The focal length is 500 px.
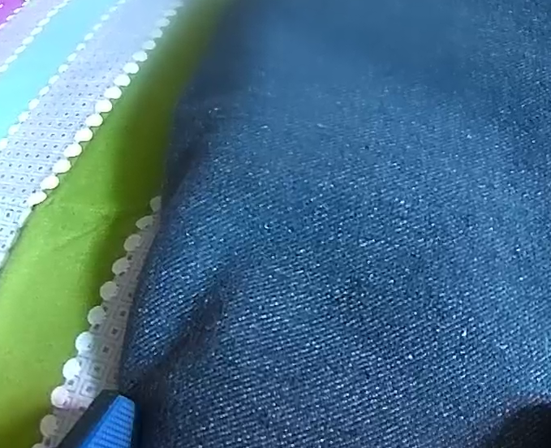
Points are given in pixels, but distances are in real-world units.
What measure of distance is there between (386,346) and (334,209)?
3.3 cm

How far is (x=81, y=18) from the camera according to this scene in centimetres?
23.5

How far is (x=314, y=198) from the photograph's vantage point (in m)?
0.111

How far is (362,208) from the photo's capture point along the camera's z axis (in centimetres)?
10.8

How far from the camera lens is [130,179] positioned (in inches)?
6.22

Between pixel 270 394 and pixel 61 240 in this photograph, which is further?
pixel 61 240

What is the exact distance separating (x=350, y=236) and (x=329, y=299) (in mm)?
15

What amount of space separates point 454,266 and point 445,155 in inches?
1.20

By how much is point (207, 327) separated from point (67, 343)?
0.160 ft

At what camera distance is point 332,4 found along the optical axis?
15.3 cm

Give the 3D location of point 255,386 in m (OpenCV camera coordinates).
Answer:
(-0.004, 0.031, 0.091)

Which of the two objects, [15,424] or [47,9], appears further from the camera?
[47,9]

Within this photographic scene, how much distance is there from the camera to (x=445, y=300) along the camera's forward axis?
0.095 meters

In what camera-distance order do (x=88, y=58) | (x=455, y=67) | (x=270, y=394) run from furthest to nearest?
(x=88, y=58), (x=455, y=67), (x=270, y=394)

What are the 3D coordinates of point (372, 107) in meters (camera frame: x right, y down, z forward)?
(0.024, -0.030, 0.126)

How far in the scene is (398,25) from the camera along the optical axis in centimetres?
14.4

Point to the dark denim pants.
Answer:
(510, 234)

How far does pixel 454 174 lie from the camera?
0.364 feet
